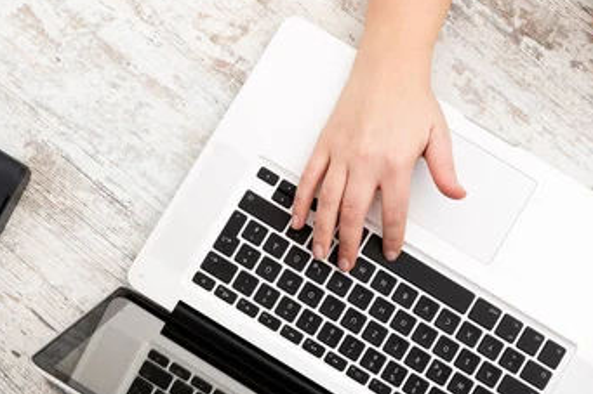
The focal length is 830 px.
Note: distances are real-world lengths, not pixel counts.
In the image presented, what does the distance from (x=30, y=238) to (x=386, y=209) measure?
0.31 metres

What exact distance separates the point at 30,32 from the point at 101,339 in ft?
0.92

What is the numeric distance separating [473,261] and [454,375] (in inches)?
3.7

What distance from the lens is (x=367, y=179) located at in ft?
2.26

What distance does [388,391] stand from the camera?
676 millimetres

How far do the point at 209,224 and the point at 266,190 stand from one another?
2.2 inches

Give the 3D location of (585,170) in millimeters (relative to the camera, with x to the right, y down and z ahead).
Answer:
(250, -22, 745)

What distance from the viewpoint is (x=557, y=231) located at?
27.6 inches

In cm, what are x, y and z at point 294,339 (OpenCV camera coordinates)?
(0, 12, 68)

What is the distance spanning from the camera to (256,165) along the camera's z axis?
0.70 metres

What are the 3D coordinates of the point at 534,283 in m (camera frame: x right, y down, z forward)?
(0.19, 0.07, 0.69)

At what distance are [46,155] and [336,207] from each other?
10.2 inches

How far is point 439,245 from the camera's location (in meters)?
0.70

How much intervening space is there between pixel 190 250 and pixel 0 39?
0.26 m

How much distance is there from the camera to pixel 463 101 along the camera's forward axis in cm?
74

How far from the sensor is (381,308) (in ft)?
2.25

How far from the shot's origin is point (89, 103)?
2.38ft

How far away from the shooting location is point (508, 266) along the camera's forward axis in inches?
27.3
